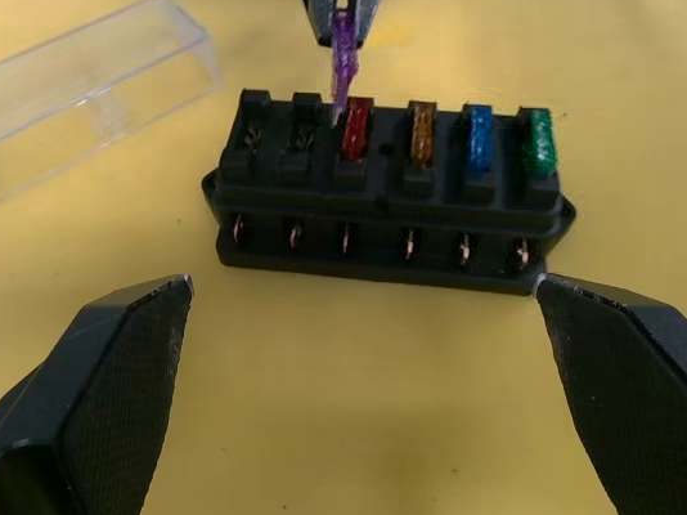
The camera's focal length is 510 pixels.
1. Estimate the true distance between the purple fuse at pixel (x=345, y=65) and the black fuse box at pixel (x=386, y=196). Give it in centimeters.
4
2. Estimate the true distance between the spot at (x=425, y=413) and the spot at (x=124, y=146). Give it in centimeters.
14
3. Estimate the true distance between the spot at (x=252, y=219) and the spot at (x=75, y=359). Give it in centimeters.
9
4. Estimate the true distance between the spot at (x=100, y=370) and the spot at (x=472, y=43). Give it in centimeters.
21
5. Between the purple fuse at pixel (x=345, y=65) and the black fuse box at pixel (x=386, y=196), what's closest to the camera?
purple fuse
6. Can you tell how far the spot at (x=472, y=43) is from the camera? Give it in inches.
9
